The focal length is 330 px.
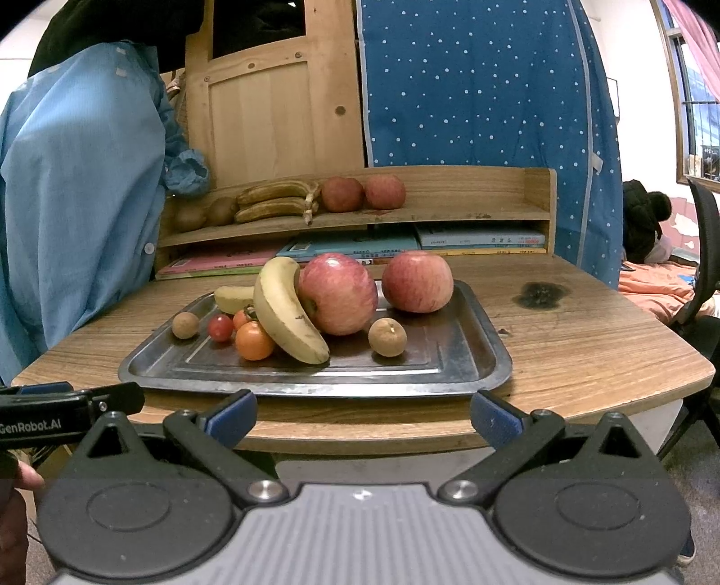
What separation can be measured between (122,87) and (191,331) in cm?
49.1

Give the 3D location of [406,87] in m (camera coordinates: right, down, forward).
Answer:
(0.074, -0.391, 0.487)

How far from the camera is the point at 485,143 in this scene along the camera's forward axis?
1.747 ft

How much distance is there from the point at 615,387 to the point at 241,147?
0.664m

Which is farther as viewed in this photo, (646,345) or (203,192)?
(203,192)

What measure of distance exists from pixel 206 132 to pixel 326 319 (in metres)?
0.532

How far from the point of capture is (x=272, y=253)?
520mm

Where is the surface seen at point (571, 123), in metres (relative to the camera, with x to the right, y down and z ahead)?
(0.379, -0.344, 0.451)

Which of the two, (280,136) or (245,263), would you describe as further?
(280,136)

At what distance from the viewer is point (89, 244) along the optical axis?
0.340m

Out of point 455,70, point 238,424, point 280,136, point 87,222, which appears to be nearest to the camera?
point 238,424

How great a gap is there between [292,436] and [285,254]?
1.160 ft

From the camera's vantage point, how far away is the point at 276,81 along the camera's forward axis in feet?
1.624

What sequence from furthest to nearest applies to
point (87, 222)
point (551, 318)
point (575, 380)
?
1. point (87, 222)
2. point (551, 318)
3. point (575, 380)

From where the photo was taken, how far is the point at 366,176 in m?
0.540

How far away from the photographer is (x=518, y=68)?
0.440 metres

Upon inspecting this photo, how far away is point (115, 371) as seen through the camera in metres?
0.241

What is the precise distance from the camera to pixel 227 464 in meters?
0.061

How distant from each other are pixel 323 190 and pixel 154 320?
32.1cm

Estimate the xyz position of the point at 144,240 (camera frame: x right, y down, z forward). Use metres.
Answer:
(-0.361, -0.117, 0.456)

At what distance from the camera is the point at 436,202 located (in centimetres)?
53.7

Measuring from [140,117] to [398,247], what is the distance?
1.687 ft

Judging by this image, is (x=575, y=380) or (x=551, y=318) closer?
(x=575, y=380)
